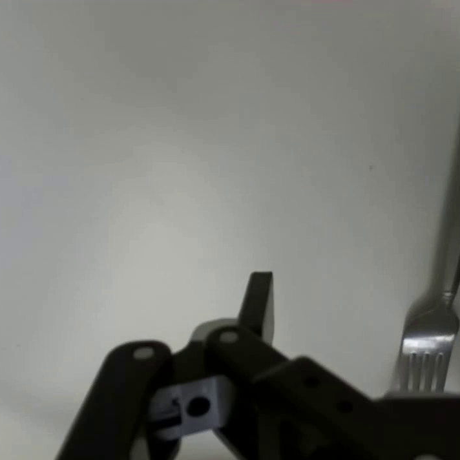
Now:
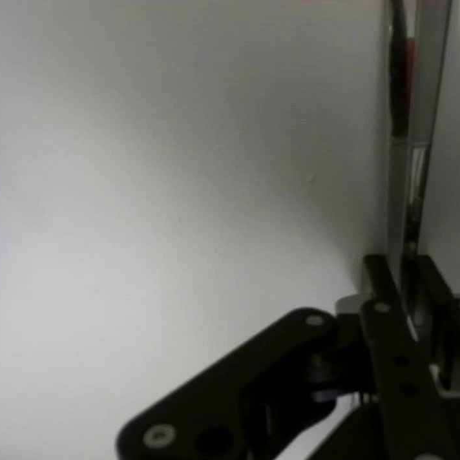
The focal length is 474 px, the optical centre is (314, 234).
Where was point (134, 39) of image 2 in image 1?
[235, 63]
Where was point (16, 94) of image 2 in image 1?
[146, 109]
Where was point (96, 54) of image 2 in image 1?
[207, 76]
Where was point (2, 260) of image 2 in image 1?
[128, 238]
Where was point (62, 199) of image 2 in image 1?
[176, 189]
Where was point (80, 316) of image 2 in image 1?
[185, 283]
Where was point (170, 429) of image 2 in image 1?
on the gripper
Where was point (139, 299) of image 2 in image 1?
[231, 267]
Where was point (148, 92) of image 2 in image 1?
[244, 103]
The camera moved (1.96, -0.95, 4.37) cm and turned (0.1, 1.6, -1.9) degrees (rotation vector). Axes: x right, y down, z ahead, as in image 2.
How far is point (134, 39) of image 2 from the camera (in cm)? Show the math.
Match in image 1: (235, 63)
Lens distortion: small
Corrected for the turn = (235, 63) rotated by (-0.1, -1.6, 1.9) degrees = (227, 60)
Disparity in x = 227 - 134 = 93 px
Pixels from centre = 227 - 314 = -87 px
Depth = (focal length * move right - pixels from centre * move ahead) / disparity = (474 * 1.96 - (-87) * 4.37) / 93 = (929.04 - (-380.19)) / 93 = 1309.23 / 93 = 14.1 cm
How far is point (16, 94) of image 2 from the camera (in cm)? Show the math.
Match in image 1: (146, 109)
Lens distortion: small
Corrected for the turn = (146, 109) rotated by (-0.1, -1.6, 1.9) degrees = (135, 103)
Disparity in x = 135 - 16 = 119 px
Pixels from centre = 135 - 314 = -179 px
Depth = (focal length * move right - pixels from centre * move ahead) / disparity = (474 * 1.96 - (-179) * 4.37) / 119 = (929.04 - (-782.23)) / 119 = 1711.27 / 119 = 14.4 cm
